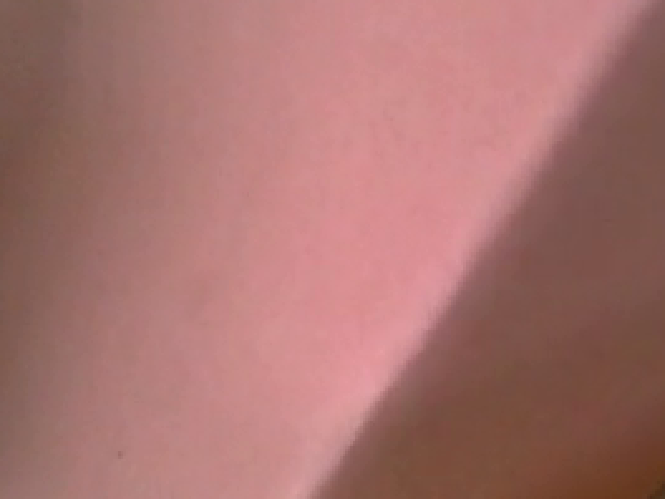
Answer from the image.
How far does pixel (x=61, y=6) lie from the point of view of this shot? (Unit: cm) 8.2 cm
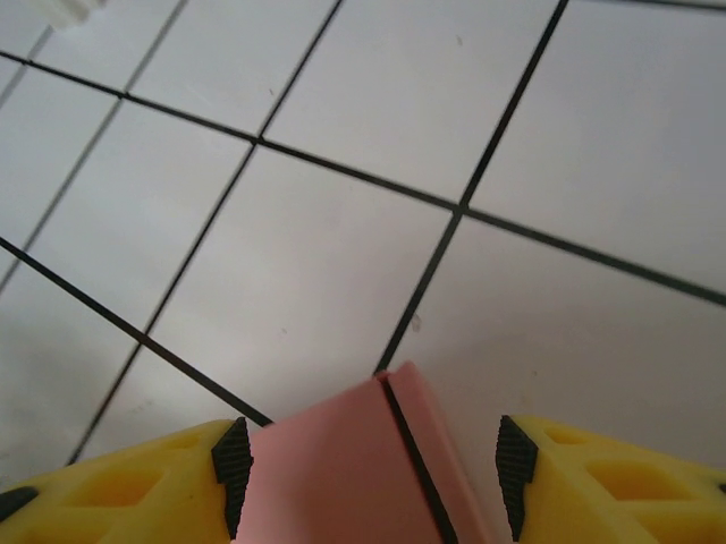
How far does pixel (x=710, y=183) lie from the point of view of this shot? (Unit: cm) 13.8 cm
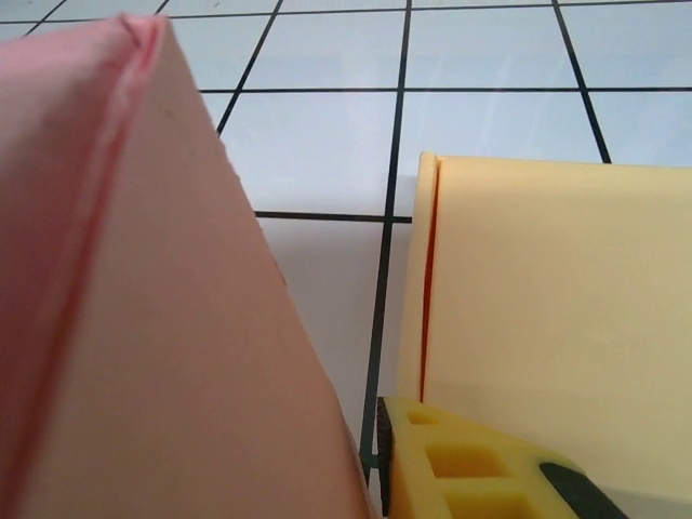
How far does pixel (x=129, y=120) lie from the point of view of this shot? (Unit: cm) 4.8 cm
